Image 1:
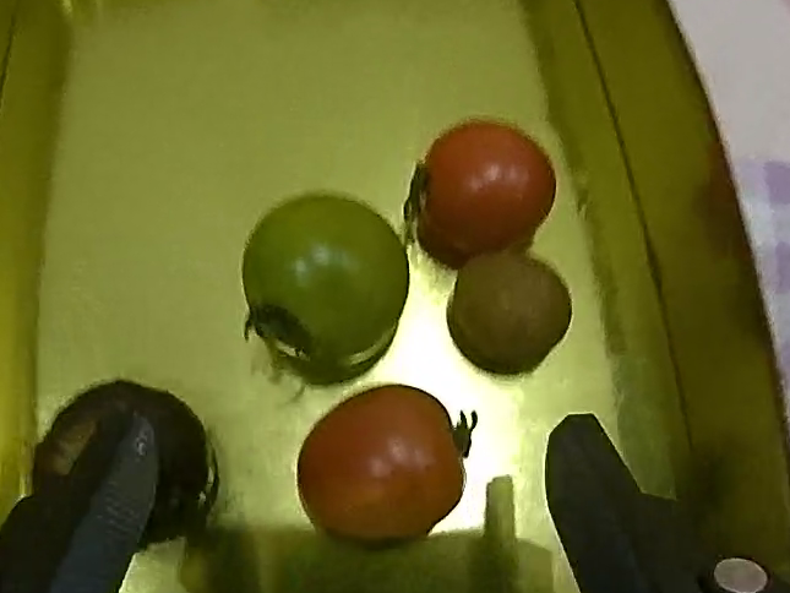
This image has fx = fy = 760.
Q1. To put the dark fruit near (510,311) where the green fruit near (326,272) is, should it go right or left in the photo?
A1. left

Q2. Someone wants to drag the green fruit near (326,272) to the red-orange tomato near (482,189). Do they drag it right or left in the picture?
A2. right

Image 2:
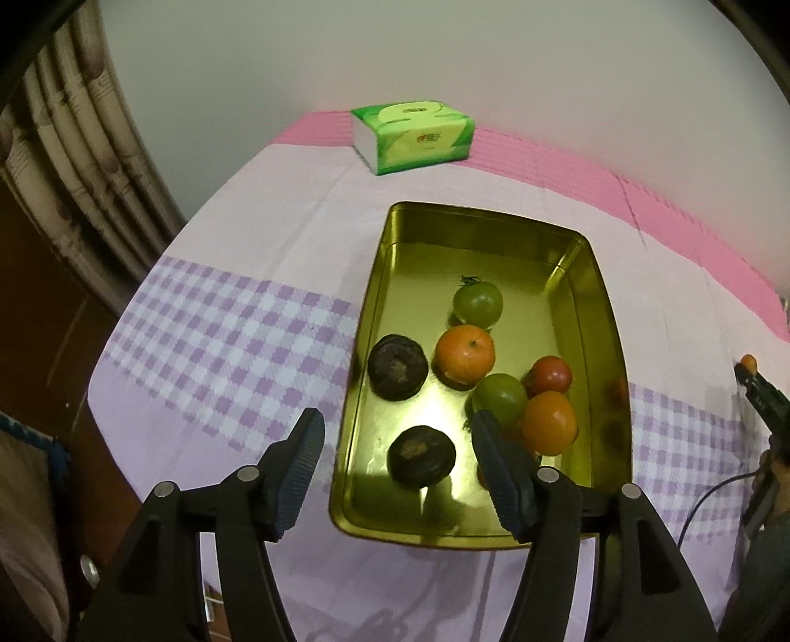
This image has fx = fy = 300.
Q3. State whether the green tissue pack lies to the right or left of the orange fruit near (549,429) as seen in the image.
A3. left

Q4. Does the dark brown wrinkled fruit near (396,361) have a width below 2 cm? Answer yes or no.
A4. no

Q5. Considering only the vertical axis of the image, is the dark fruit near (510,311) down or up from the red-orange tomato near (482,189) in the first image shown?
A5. down

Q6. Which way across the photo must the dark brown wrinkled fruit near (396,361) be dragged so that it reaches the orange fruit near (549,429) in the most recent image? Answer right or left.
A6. right

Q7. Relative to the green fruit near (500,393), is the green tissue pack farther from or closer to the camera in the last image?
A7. farther

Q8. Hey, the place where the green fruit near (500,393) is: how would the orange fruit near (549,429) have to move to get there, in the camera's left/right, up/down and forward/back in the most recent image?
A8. left by 2.5 cm, up by 1.8 cm, forward by 2.1 cm

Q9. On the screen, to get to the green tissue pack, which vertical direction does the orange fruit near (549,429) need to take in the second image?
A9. up

